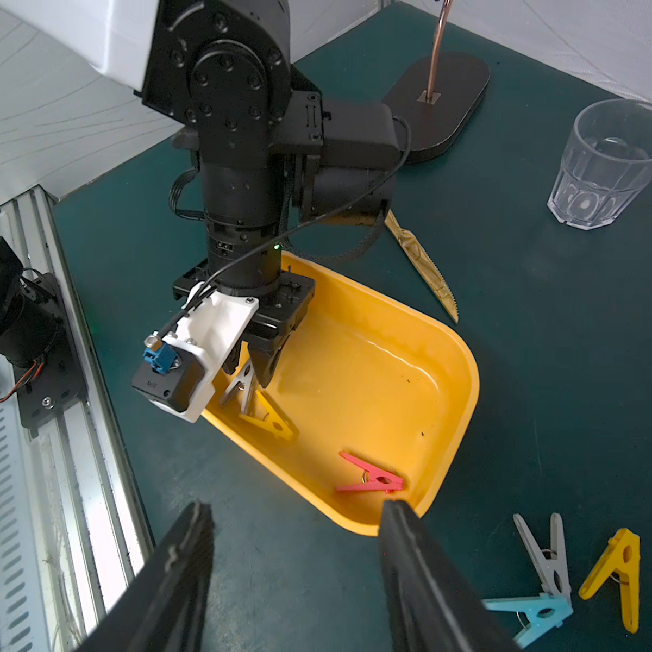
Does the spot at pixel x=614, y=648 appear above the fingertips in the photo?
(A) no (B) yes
A
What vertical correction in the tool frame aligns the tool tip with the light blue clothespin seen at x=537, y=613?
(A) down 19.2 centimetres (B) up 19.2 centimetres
A
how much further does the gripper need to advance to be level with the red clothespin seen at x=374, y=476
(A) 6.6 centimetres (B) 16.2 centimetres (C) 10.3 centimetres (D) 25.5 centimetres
B
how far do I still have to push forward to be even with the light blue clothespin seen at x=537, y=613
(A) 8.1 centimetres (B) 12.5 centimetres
A
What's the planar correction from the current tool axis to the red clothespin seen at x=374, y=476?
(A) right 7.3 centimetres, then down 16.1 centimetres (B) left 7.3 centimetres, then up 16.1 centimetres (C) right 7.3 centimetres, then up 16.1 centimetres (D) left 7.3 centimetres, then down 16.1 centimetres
A
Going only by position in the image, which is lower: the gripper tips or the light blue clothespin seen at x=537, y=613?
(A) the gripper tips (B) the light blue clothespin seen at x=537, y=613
B
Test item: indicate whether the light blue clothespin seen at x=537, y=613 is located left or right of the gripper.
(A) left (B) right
B
